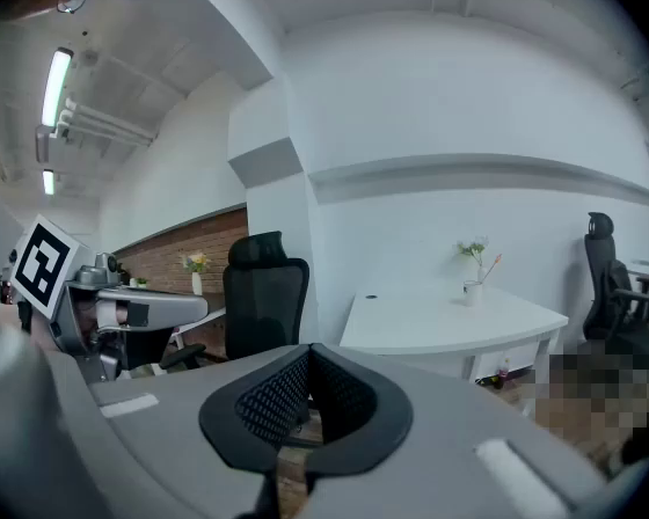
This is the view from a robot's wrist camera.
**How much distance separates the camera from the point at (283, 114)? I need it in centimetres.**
The camera is 72.6 cm from the point at (283, 114).

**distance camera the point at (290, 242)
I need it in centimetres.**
It's about 91.4 cm away.

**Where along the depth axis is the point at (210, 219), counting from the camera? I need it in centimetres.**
The camera is 130.5 cm from the point at (210, 219).

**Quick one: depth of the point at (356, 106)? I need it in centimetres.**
Its depth is about 79.3 cm.

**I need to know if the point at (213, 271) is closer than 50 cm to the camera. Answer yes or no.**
no

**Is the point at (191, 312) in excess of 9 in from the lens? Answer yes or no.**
no

